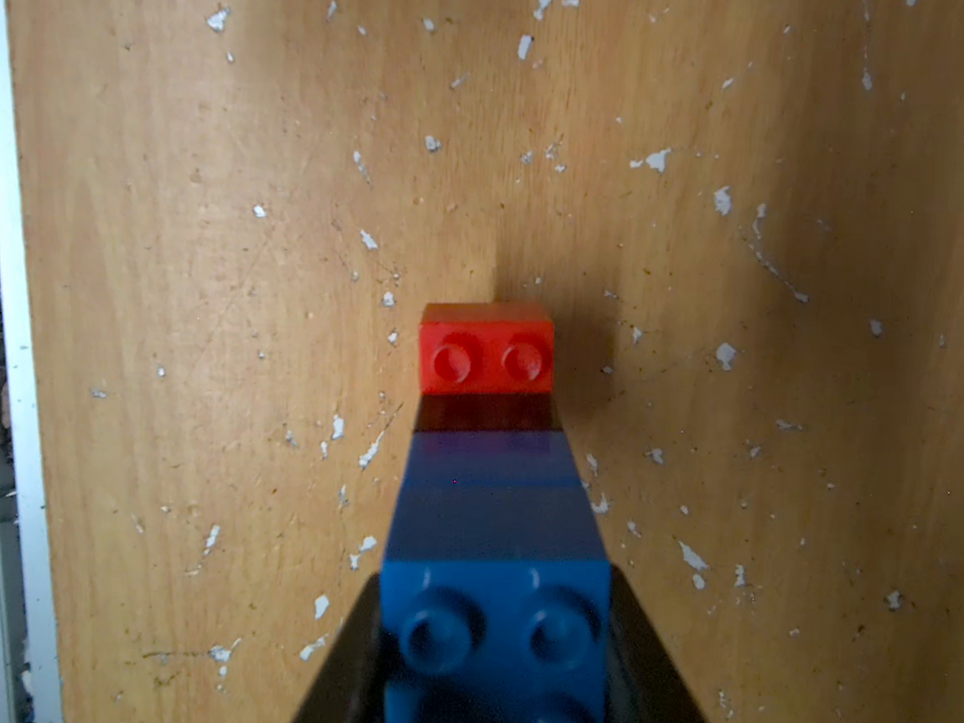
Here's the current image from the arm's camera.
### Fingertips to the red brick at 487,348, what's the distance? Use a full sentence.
The straight-line distance between the gripper tips and the red brick at 487,348 is 4.5 centimeters.

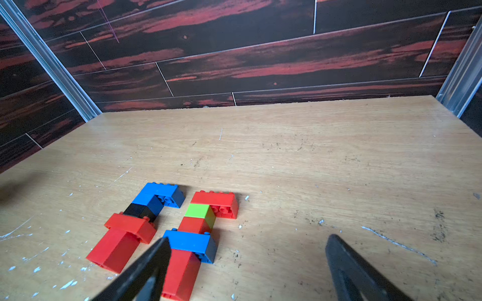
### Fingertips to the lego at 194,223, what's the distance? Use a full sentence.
The straight-line distance between the gripper tips and the lego at 194,223 is 14.2 centimeters.

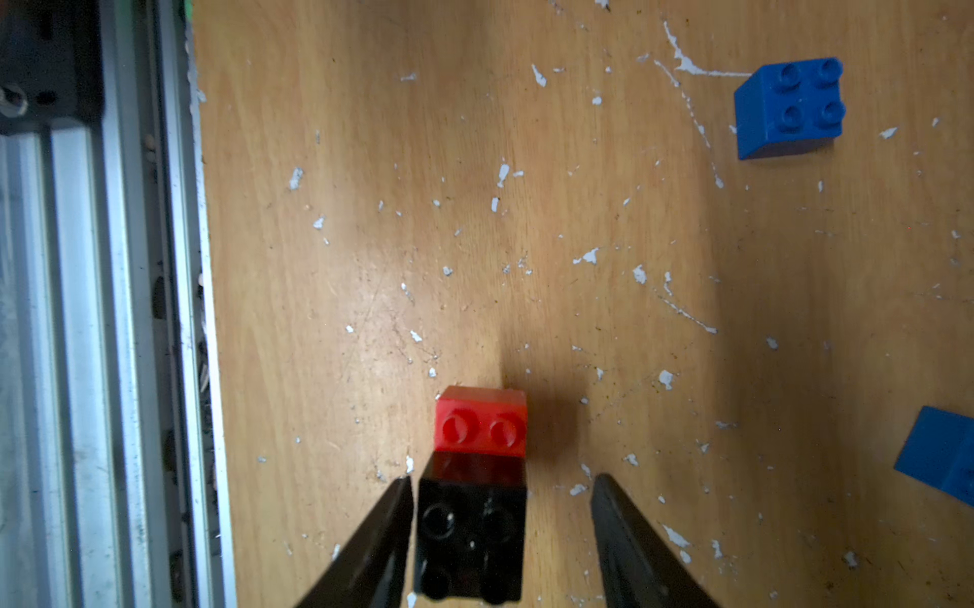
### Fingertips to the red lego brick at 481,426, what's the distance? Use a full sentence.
The straight-line distance between the gripper tips and the red lego brick at 481,426 is 2.1 centimeters.

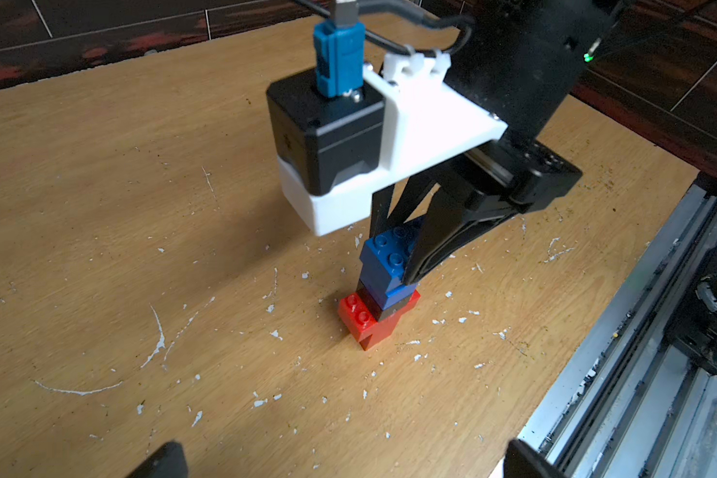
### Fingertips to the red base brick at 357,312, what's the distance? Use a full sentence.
The straight-line distance between the gripper tips and the red base brick at 357,312 is 16.6 centimeters.

